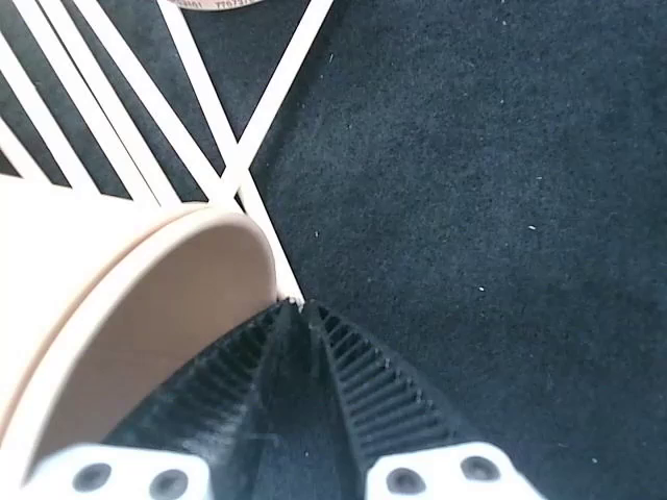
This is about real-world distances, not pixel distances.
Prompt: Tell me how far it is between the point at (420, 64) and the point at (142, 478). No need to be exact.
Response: Approximately 5 inches

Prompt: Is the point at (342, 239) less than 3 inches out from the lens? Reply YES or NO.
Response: NO

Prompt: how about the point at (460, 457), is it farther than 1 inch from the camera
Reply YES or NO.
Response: YES

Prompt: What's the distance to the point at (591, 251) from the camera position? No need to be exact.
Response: Approximately 6 inches

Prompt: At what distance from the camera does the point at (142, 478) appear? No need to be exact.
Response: Approximately 3 inches

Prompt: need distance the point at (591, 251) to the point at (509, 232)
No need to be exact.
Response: Approximately 1 inch

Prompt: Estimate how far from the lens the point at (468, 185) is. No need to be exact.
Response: Approximately 6 inches

